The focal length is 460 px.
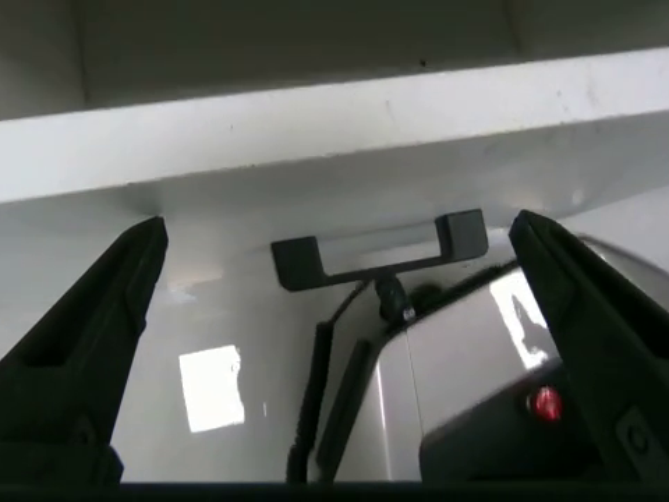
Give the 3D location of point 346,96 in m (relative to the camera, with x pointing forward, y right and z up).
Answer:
(0.100, 0.002, 0.034)

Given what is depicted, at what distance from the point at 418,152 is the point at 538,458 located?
0.433 m

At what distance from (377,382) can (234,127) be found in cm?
35.8

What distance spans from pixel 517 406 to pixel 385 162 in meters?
0.401

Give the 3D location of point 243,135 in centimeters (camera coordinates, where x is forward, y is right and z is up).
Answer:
(9.7, -2.0, 2.4)

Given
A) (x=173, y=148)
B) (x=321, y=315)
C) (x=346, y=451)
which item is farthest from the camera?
(x=321, y=315)

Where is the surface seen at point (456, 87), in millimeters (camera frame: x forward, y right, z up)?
(104, 27, 37)

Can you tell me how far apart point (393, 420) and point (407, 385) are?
0.111ft

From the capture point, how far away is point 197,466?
546 mm

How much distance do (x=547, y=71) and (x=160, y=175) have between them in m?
0.090

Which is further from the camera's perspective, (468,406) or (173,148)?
(468,406)

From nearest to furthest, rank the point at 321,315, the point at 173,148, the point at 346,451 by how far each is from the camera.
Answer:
the point at 173,148 → the point at 346,451 → the point at 321,315

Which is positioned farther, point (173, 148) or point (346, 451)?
point (346, 451)

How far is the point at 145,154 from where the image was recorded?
3.69 inches

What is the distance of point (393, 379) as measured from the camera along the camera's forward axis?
41.9 cm

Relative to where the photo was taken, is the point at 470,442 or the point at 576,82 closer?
the point at 576,82

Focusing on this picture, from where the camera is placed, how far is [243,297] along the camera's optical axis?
0.575 m

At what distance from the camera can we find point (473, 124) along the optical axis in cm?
10.5

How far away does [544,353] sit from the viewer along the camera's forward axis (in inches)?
17.72

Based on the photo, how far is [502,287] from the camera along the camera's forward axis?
450mm

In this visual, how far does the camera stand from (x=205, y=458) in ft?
1.802

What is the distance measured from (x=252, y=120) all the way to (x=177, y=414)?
538 mm

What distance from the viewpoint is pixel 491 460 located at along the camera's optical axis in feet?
1.409
